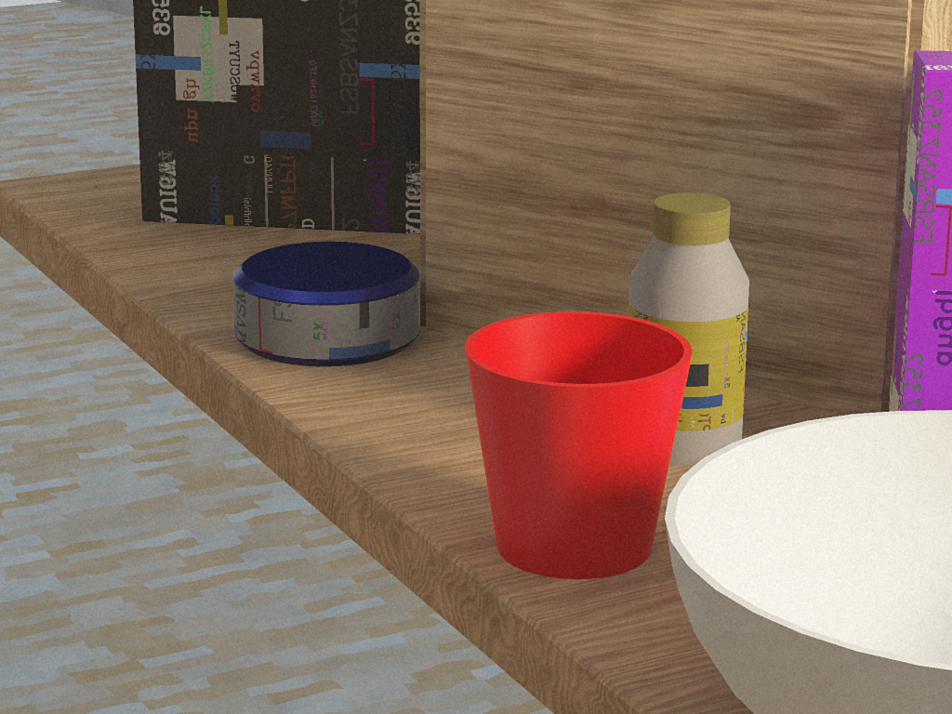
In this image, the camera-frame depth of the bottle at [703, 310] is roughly 0.930 m.
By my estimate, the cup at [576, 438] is 0.822 m from the camera.
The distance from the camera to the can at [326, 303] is 1.045 m.
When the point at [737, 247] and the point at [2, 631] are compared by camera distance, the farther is the point at [2, 631].
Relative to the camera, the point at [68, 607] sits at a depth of 2.475 m.
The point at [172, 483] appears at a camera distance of 2.791 m.
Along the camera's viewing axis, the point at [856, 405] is 1.003 m out.
